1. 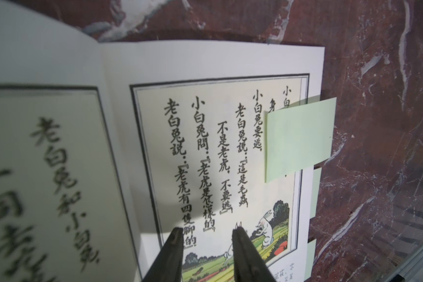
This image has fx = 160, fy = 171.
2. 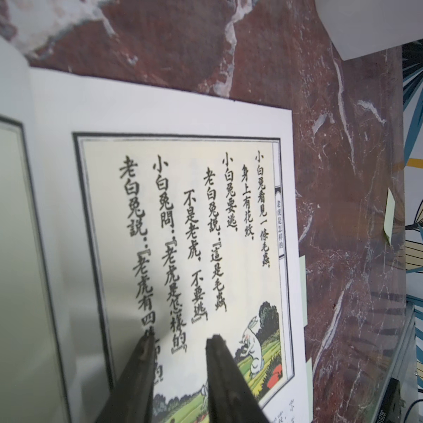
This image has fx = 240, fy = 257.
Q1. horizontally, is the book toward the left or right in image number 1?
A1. Left

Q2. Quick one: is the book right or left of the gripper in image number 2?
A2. Left

